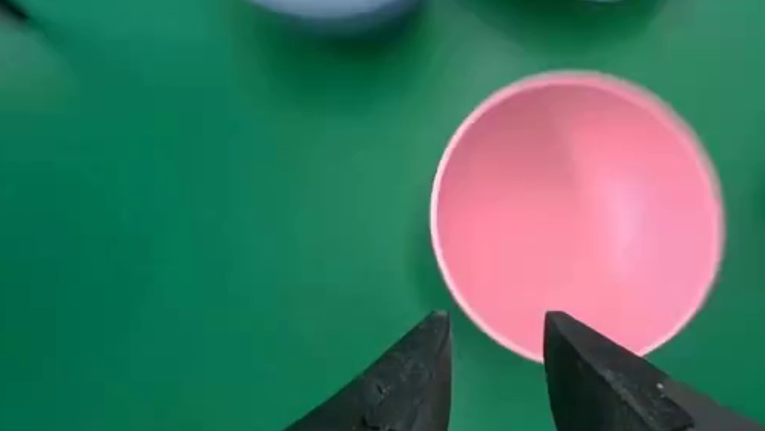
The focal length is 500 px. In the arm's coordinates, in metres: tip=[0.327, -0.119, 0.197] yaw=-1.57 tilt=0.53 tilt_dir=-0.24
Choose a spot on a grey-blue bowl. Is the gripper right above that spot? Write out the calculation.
Grey-blue bowl: at (337, 11)
Going straight down, the gripper lands at: (426, 330)
Gap right in the picture ≈ -0.053 m
Gap up in the picture ≈ 0.160 m
Picture right, in the arm's axes = (cos(yaw), sin(yaw)) = (cos(-1.57), sin(-1.57)) = (0.001, -1.000)
Picture up, in the arm's axes = (-sin(yaw), cos(yaw)) = (1.000, 0.001)
Move = gap right * picture right + gap up * picture up = -0.053 * (0.001, -1.000) + 0.160 * (1.000, 0.001) = (0.160, 0.053) m
New position = tip + move = (0.327, -0.119) + (0.160, 0.053) = (0.487, -0.066) m
Distance to move = sqrt(0.160^2 + 0.053^2) = 0.169 m
Lined up (within 0.02 m)? 0.169 >= 0.02, so no
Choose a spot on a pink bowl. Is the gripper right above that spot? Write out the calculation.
Pink bowl: at (577, 208)
Going straight down, the gripper lands at: (426, 330)
Gap right in the picture ≈ 0.094 m
Gap up in the picture ≈ 0.076 m
Picture right, in the arm's axes = (cos(yaw), sin(yaw)) = (cos(-1.57), sin(-1.57)) = (0.001, -1.000)
Picture up, in the arm's axes = (-sin(yaw), cos(yaw)) = (1.000, 0.001)
Move = gap right * picture right + gap up * picture up = 0.094 * (0.001, -1.000) + 0.076 * (1.000, 0.001) = (0.076, -0.094) m
New position = tip + move = (0.327, -0.119) + (0.076, -0.094) = (0.403, -0.213) m
Distance to move = sqrt(0.076^2 + (-0.094)^2) = 0.121 m
Lined up (within 0.02 m)? 0.121 >= 0.02, so no
